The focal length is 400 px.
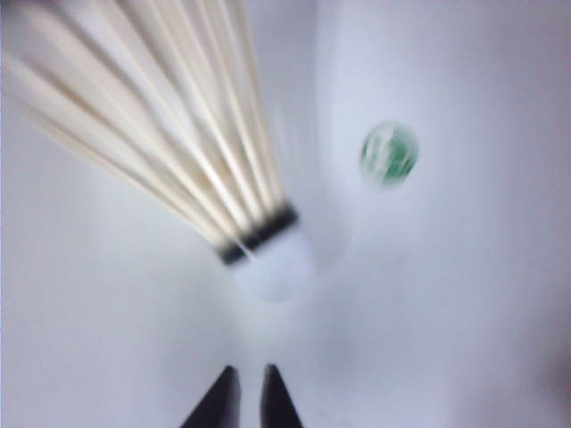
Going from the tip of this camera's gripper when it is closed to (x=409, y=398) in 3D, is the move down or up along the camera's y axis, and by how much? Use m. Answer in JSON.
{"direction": "down", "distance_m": 0.018}

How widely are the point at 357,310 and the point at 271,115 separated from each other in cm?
7.1

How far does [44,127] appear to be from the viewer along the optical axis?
0.462ft

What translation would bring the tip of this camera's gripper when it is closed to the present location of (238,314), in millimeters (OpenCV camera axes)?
(-8, -6, 35)

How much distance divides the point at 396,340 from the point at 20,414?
0.394ft

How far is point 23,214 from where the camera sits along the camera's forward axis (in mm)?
137

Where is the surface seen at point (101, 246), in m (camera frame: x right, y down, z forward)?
(-0.063, 0.010, 0.134)

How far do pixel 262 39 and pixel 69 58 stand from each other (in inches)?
2.62

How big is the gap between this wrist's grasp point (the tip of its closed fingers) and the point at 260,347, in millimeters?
33

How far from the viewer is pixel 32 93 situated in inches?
5.52

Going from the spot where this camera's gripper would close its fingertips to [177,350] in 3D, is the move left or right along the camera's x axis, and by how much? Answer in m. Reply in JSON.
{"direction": "left", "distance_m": 0.027}

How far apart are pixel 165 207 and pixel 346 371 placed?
79mm

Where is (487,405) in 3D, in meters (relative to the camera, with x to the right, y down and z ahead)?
(0.059, 0.057, 0.123)

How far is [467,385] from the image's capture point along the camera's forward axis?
124mm

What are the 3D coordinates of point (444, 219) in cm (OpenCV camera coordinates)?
(4.9, 0.2, 13.2)

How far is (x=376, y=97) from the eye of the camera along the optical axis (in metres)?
0.139

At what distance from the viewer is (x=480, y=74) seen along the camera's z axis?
0.139 metres

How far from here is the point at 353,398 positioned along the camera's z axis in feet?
0.408

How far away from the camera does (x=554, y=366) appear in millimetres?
124

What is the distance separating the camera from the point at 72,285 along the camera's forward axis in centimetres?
13.3

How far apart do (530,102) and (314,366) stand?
112 millimetres
